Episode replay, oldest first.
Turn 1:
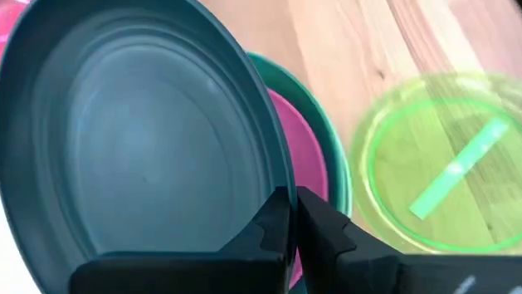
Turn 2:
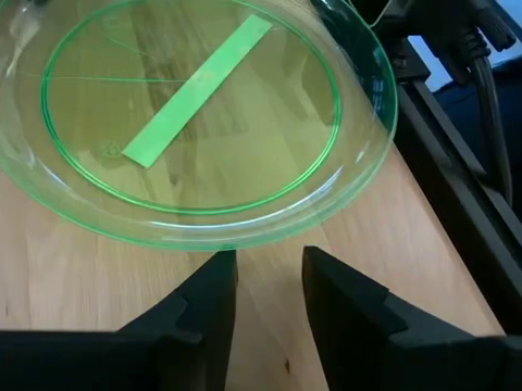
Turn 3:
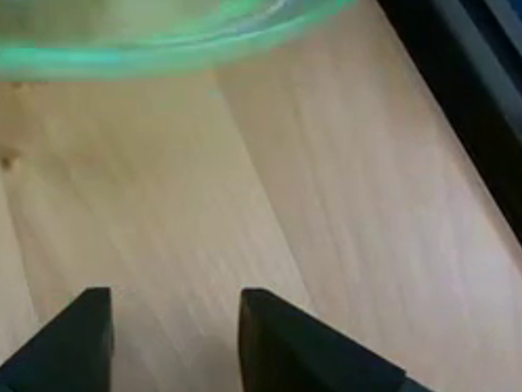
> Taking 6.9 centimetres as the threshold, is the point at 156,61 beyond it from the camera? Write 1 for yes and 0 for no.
1
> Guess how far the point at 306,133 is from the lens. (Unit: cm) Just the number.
13.9
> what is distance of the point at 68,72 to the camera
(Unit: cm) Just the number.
12.6
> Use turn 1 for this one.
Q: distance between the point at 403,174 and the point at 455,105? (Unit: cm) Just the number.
7.3
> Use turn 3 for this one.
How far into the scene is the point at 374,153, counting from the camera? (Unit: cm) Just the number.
14.2
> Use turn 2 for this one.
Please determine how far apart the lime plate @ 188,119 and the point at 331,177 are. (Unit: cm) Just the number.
5.8
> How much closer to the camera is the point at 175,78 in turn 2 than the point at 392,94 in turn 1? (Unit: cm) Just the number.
9.5
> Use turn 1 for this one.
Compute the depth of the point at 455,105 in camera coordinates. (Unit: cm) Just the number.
21.8
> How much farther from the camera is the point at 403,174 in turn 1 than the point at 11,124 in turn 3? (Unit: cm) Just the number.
9.5
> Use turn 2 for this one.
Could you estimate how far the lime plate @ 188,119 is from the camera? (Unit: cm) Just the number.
13.3
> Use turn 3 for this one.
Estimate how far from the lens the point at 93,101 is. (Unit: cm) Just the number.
12.6
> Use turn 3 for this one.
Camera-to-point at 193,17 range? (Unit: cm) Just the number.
14.2
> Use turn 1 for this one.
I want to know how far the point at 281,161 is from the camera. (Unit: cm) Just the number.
11.1
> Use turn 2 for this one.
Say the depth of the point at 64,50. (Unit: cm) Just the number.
13.6
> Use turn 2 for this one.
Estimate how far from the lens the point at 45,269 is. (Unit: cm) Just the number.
9.8
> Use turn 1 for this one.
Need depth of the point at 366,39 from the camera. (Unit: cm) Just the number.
25.8
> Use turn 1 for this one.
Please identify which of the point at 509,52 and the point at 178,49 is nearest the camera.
point at 178,49
